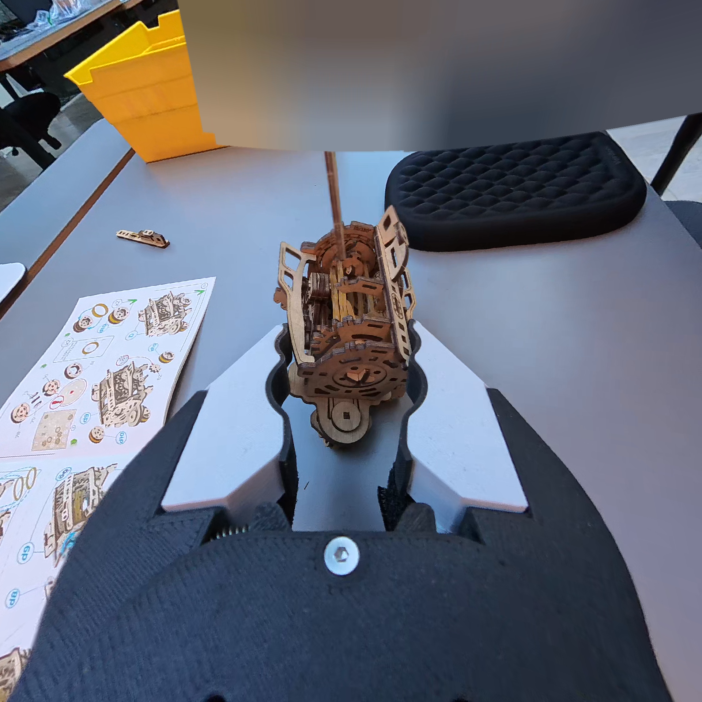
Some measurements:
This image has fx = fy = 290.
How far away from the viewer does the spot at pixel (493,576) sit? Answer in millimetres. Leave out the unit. 47
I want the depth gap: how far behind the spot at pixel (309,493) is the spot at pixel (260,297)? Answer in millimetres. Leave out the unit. 83
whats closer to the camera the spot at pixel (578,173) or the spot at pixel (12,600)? spot at pixel (12,600)
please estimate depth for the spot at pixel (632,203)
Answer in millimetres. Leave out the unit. 198
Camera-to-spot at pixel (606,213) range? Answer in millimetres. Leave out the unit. 198
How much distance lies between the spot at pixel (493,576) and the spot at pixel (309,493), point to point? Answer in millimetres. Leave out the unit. 124
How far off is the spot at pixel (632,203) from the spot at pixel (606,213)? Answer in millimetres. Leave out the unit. 19
